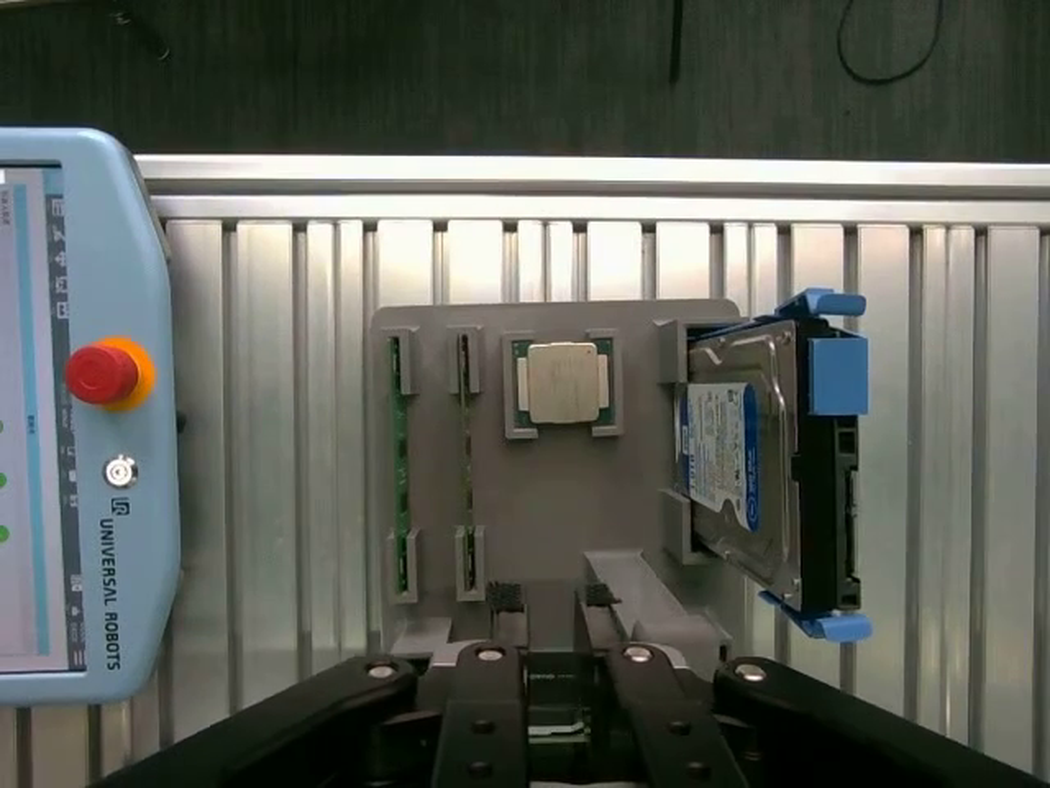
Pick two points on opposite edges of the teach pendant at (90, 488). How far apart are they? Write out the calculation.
True size ~ 29.3 cm
Edges: (90, 130), (90, 703)
Size in the image = 703 - 130 = 573 px
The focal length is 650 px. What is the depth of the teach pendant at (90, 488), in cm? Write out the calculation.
Depth = focal length * true size / size in the image = 650 * 29.3 / 573 = 33.2 cm
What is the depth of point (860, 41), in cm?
127.4
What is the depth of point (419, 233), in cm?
36.8
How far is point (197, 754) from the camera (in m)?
0.078
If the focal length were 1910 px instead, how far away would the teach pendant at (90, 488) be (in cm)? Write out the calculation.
Depth = focal length * true size / size in the image = 1910 * 29.3 / 573 = 97.7 cm
